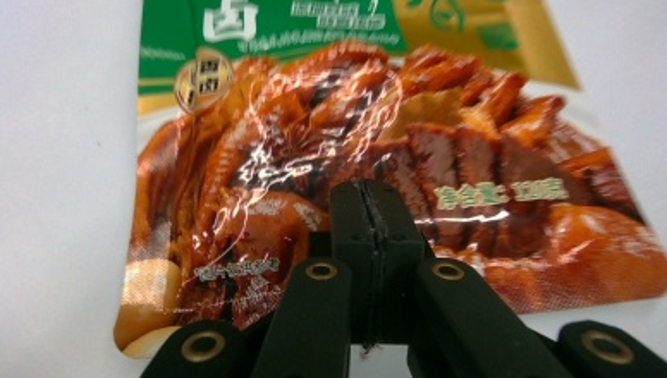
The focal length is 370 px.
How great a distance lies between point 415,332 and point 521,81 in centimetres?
11.2

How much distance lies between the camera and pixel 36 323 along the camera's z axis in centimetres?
12.7

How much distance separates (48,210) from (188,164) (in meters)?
0.062

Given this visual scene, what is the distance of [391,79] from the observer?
0.138 metres

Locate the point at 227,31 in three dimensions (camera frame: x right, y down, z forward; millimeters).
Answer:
(-42, -63, 148)

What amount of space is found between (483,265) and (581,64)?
97 mm

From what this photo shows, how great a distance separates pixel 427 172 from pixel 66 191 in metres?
0.138

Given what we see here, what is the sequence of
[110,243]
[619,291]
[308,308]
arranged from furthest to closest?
[110,243], [619,291], [308,308]

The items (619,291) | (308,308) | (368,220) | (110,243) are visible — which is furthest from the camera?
(110,243)

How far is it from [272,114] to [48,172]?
96 millimetres

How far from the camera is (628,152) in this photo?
13.6 centimetres

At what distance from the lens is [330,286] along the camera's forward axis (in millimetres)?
67

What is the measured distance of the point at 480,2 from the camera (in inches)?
6.19

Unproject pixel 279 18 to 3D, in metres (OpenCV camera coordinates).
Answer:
(-0.022, -0.070, 0.151)

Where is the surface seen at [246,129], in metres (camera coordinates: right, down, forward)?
(-0.031, -0.021, 0.131)

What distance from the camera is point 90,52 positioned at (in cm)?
16.8

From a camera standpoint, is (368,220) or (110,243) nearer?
(368,220)

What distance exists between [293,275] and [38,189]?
0.133 m

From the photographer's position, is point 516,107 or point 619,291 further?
point 516,107

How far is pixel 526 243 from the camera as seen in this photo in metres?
0.118

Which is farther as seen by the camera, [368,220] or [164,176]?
[164,176]

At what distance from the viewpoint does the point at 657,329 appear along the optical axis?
0.116m

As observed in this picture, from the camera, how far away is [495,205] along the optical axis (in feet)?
0.401
